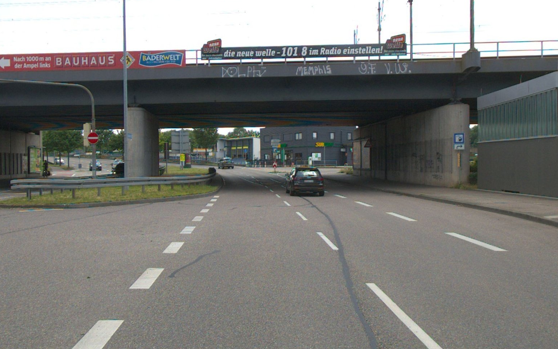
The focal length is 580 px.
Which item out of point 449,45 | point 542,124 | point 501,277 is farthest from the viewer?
point 449,45

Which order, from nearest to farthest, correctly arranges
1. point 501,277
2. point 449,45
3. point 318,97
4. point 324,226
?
point 501,277 < point 324,226 < point 449,45 < point 318,97

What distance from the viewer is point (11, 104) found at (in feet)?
123

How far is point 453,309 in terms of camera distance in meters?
6.50

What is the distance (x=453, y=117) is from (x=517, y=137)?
756 cm

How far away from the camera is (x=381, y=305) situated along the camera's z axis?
6.64 m

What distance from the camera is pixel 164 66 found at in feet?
114

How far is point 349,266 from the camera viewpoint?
9.21 m

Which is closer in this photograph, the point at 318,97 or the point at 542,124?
the point at 542,124

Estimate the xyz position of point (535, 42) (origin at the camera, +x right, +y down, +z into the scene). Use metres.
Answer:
(14.50, -7.10, 33.39)

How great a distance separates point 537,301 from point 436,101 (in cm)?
3204

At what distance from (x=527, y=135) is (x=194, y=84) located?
64.8ft

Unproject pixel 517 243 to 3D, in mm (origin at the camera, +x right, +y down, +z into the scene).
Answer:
(4901, 1356, 12180)

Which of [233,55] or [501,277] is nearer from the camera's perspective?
[501,277]

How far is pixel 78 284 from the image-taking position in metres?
7.56

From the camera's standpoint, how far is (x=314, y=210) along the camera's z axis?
2119 centimetres

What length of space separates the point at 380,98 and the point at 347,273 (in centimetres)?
2863

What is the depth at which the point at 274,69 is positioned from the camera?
34.3 m

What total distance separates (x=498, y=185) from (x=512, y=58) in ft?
26.6

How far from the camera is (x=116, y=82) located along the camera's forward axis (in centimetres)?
3500

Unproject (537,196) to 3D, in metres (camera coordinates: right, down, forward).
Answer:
(11.19, 0.88, 25.60)

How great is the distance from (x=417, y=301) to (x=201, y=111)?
37.0 metres

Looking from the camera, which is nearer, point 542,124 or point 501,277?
point 501,277
